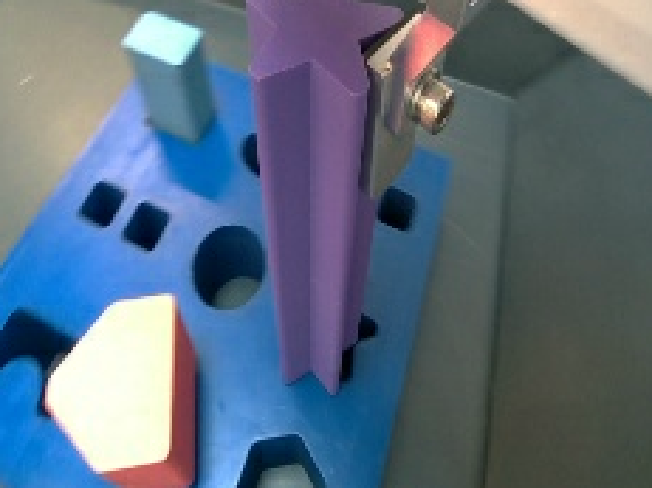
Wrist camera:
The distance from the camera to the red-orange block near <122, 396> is 17.1 cm.
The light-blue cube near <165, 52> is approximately 4.0 cm in width.
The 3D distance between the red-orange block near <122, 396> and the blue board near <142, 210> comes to 12.3 cm.
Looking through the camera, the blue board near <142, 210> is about 27.4 cm away.
